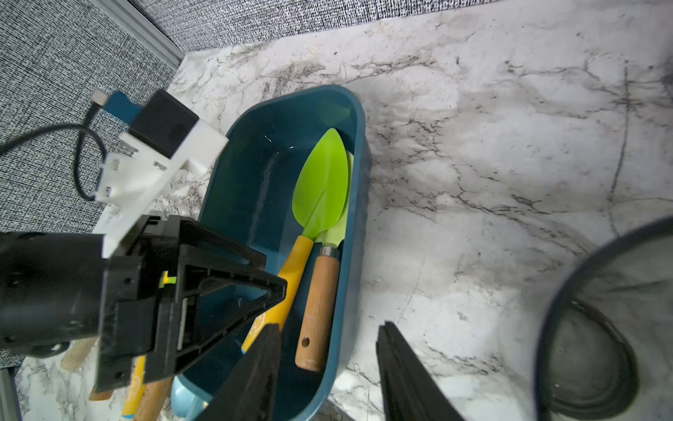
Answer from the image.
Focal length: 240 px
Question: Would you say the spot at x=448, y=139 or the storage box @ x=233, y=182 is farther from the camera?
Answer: The storage box @ x=233, y=182.

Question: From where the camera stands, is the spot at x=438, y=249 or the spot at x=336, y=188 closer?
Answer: The spot at x=438, y=249.

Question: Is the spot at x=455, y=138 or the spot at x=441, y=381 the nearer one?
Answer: The spot at x=441, y=381.

